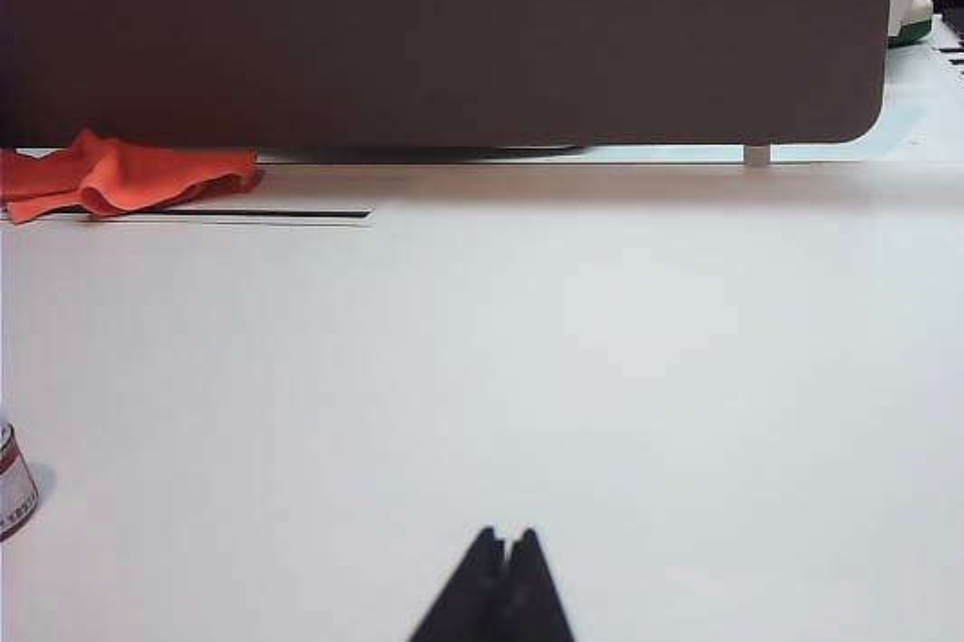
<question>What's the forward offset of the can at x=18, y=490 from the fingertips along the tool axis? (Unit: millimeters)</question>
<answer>Approx. 188 millimeters.</answer>
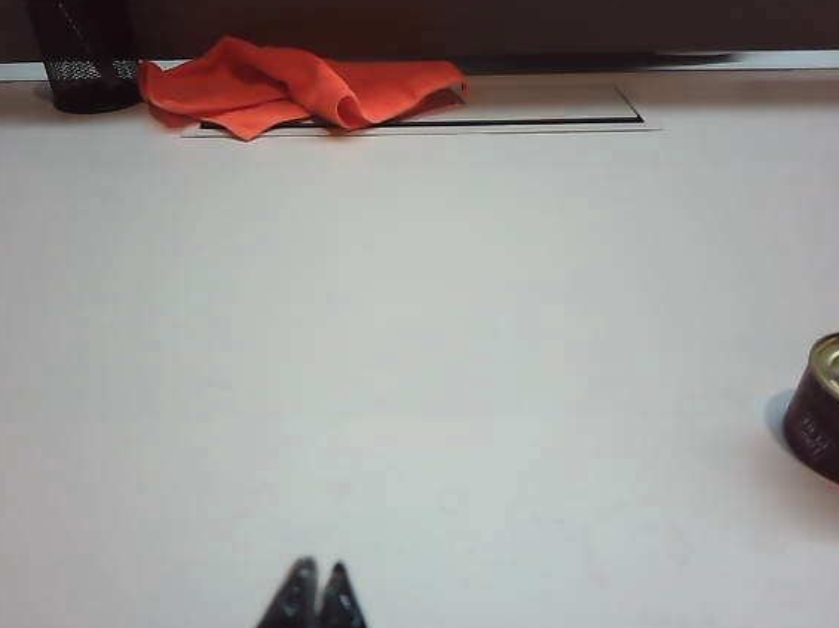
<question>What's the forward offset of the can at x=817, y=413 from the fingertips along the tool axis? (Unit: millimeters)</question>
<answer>Approx. 145 millimeters.</answer>
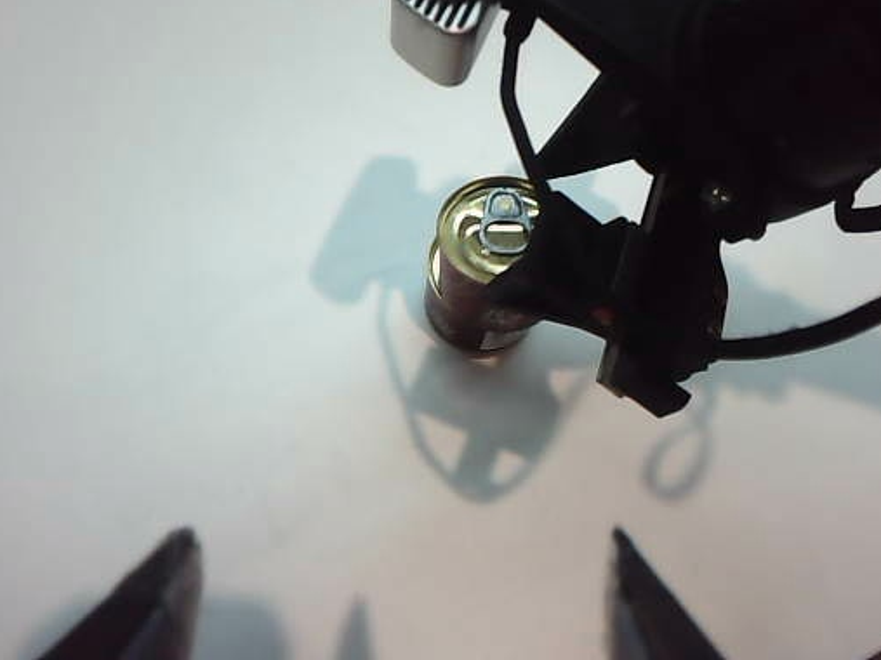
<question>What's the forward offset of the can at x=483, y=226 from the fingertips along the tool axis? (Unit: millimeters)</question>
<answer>Approx. 205 millimeters.</answer>
